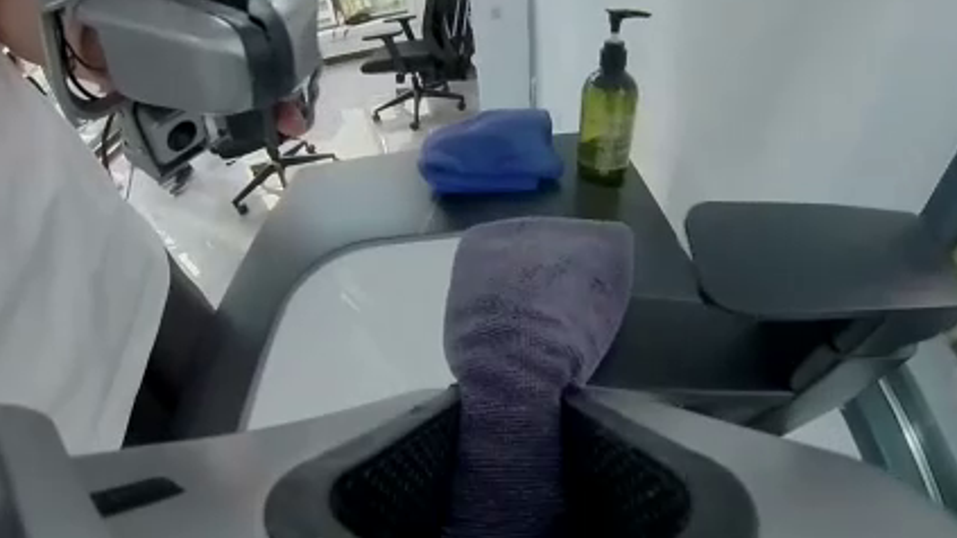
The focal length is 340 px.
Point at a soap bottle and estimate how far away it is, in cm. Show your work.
Location: (607, 123)
Opposite edges: (581, 91), (637, 99)
Apparent span = √((637 - 581)² + (99 - 91)²) = 57 px
Real span ≈ 5.8 cm
Depth = focal length · real span / apparent span = 340 · 5.8 / 57 = 34.6 cm
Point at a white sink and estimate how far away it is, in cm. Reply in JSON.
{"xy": [347, 322], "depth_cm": 29.1}
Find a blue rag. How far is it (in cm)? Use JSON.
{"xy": [487, 154], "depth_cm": 37.0}
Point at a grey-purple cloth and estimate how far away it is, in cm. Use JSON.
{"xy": [532, 322], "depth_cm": 10.1}
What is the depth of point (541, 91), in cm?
160.4
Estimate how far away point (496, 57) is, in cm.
164.5
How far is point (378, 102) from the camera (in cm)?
255.8
